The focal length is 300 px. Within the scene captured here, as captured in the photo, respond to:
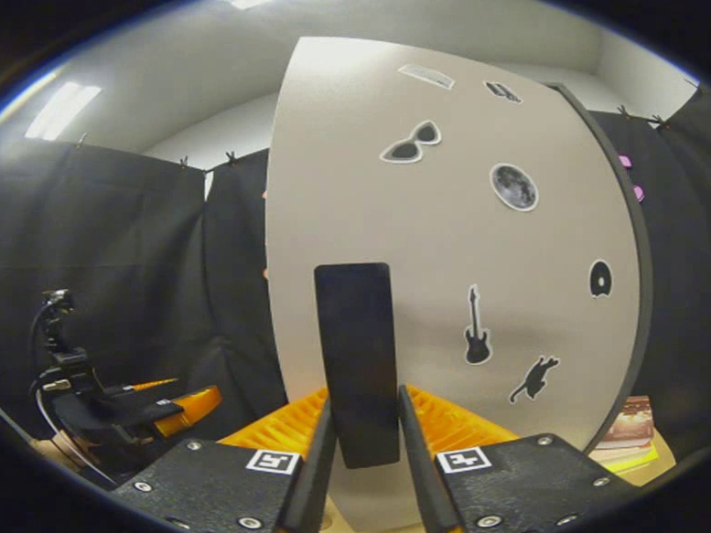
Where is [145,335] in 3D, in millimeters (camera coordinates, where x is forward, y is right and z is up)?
(918, -851, -300)

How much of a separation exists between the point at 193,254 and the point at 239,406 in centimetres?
66.8

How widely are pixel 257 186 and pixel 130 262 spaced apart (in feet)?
2.23

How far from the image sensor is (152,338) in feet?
3.01

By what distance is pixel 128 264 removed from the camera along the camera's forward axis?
98.1cm

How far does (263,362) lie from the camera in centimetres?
103.1

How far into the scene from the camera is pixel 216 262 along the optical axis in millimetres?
1091

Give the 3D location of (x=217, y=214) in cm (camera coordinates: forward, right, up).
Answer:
(113.2, -59.1, 25.7)

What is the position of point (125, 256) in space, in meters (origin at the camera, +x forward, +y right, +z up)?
(0.988, -1.011, 0.063)

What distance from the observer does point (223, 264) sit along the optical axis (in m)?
1.09

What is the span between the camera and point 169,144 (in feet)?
5.74

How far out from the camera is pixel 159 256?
0.99m

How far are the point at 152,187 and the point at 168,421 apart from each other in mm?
1268

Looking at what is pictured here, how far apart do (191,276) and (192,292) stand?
68mm

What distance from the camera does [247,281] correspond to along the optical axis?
1078 mm

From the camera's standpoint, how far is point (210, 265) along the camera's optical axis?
1.09 metres

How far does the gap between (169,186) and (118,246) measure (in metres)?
0.39
